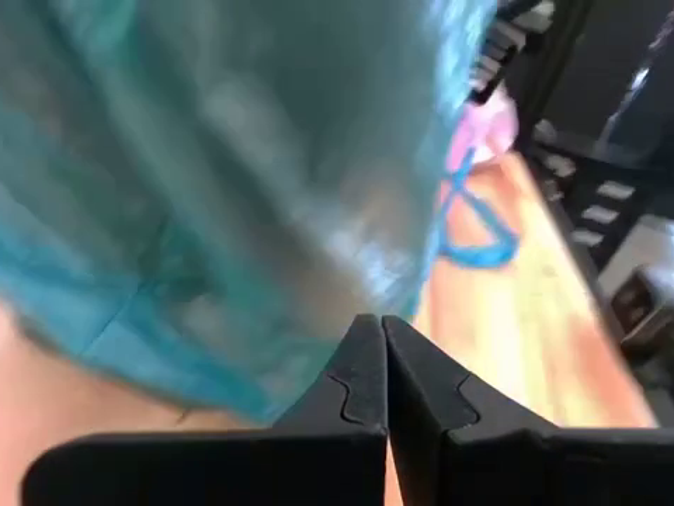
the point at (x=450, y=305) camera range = 32.7 centimeters
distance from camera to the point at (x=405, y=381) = 7.5 centimeters
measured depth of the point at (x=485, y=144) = 52.9 centimeters
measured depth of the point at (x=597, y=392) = 28.8 centimeters
